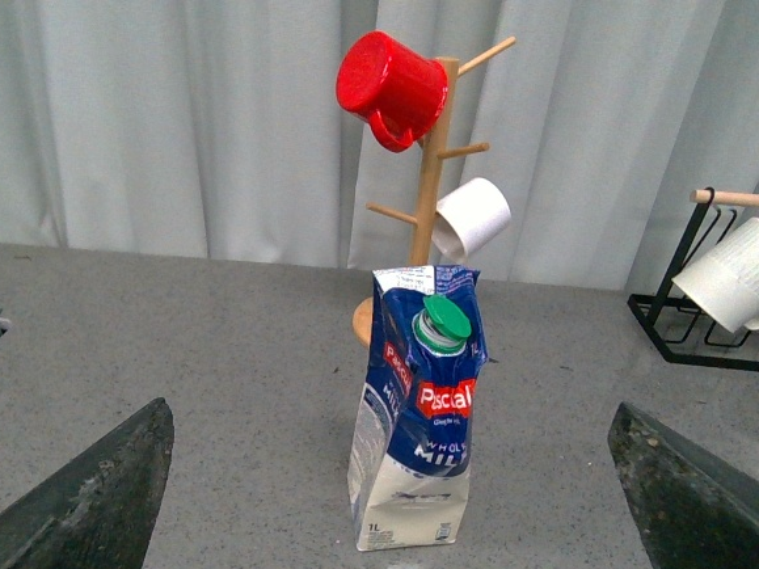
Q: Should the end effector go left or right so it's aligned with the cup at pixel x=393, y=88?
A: right
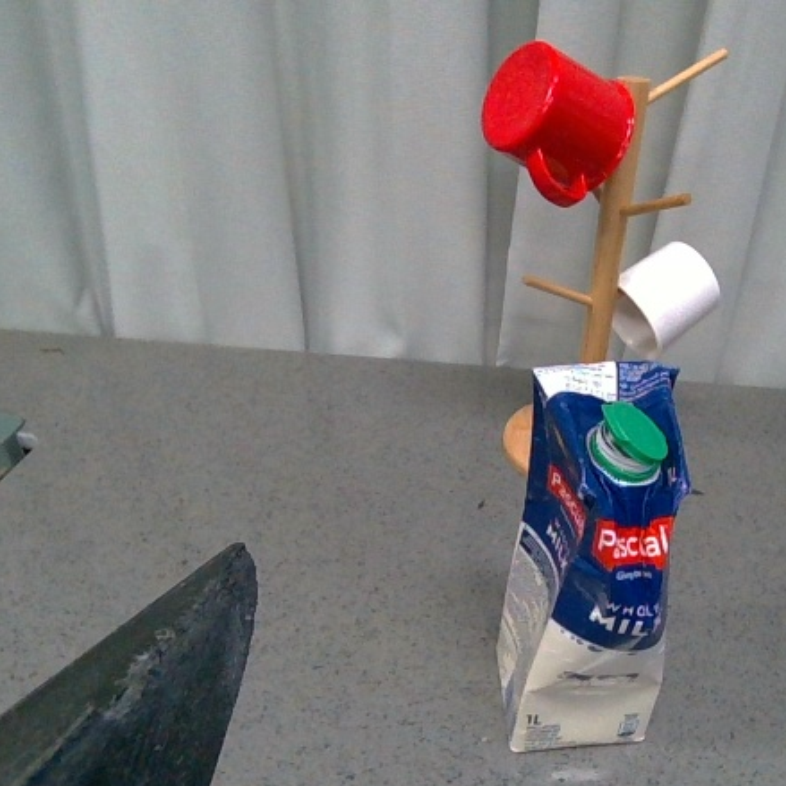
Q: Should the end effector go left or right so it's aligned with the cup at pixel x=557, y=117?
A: right
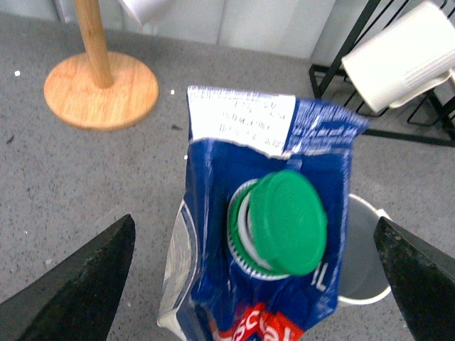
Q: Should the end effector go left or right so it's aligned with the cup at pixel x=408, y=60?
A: right
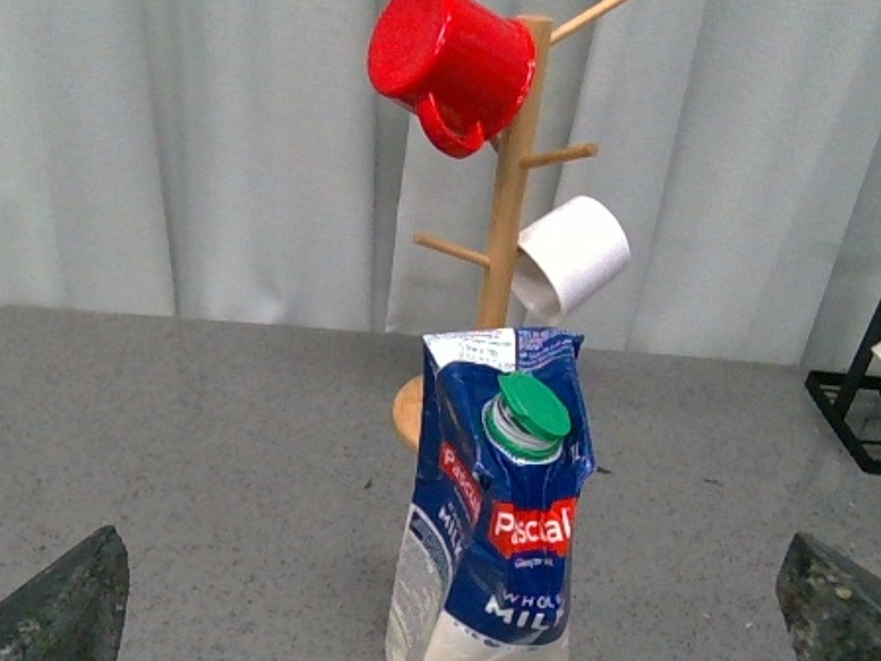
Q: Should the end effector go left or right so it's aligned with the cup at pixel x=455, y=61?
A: right
